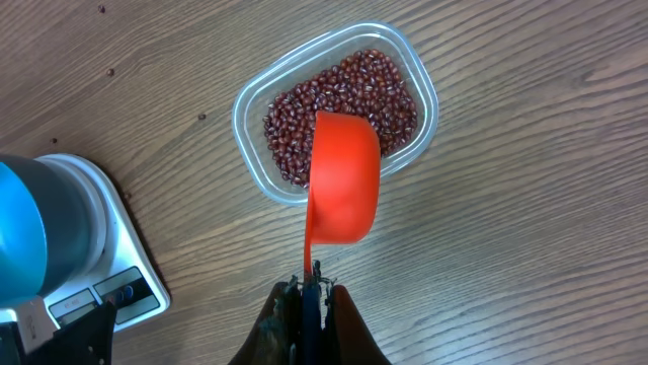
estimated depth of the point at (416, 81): 25.0 cm
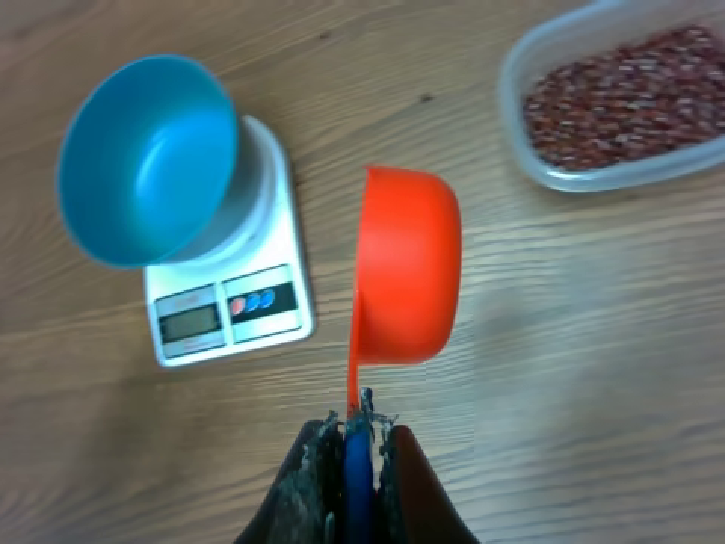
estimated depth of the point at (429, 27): 42.3 cm
